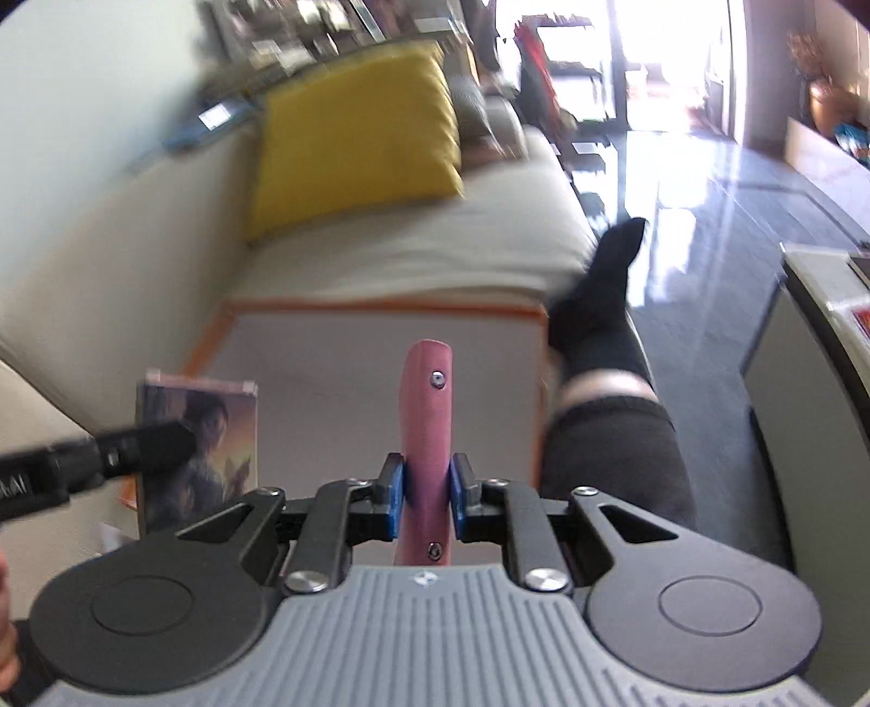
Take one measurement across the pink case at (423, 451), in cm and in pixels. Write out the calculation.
Real size ≈ 1.5 cm
Endpoints: (401, 451), (451, 453)
Size in pixels = √((451 - 401)² + (453 - 451)²) = 50 px
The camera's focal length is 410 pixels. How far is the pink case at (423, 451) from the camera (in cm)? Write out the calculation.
Depth = focal length × real size / size in pixels = 410 × 1.5 / 50 = 12.3 cm
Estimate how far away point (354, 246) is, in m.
0.58
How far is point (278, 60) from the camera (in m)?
0.79
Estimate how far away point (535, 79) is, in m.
1.19
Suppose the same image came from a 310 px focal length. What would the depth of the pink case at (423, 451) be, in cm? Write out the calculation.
Depth = focal length × real size / size in pixels = 310 × 1.5 / 50 = 9.3 cm
